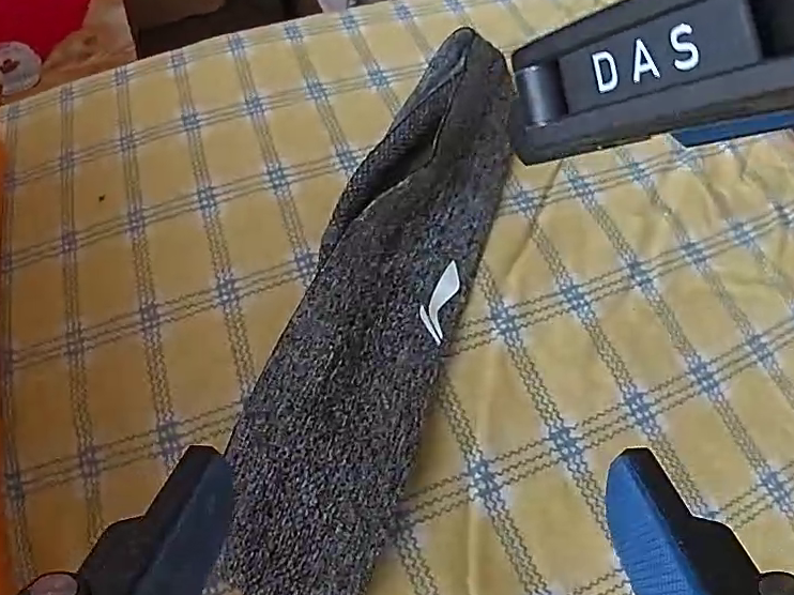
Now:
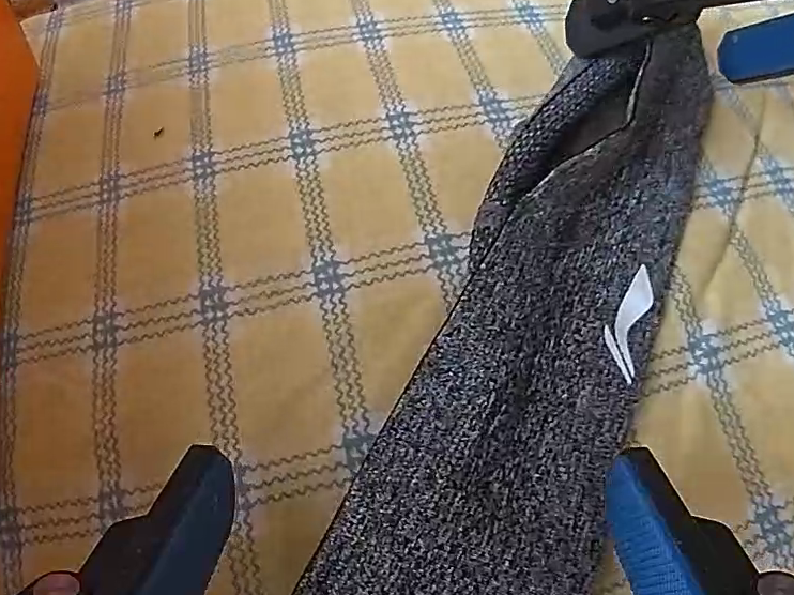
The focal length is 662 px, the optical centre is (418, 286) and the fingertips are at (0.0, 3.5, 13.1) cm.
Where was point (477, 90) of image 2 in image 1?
[335, 145]
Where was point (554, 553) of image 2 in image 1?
[379, 454]
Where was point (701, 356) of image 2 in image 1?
[501, 323]
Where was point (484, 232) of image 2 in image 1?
[326, 247]
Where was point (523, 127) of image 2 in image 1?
[358, 170]
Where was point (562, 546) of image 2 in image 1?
[385, 450]
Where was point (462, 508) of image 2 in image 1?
[312, 426]
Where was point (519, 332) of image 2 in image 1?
[352, 312]
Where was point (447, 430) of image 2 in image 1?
[301, 377]
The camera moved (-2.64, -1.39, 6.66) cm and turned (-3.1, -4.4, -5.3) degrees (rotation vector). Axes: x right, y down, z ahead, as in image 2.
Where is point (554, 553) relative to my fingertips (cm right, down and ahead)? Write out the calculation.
In image 1: (379, 454)
Lens distortion: too large to triangulate
Estimated depth ≈ 11.6 cm
Right of the camera ≈ 2.6 cm
Down from the camera ≈ 5.1 cm
Offset = (right, down, depth) − fingertips = (2.6, 5.1, 11.6) − (0.0, 3.5, 13.1) = (2.6, 1.6, -1.5) cm
Between the fingers? maybe
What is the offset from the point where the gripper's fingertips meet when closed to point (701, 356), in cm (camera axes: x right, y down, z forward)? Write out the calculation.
In image 1: (501, 323)
Lens distortion: too large to triangulate
Estimated depth ≈ 15.5 cm
Right of the camera ≈ 7.1 cm
Down from the camera ≈ 1.8 cm
Offset = (right, down, depth) − fingertips = (7.1, 1.8, 15.5) − (0.0, 3.5, 13.1) = (7.1, -1.7, 2.4) cm
Between the fingers? no
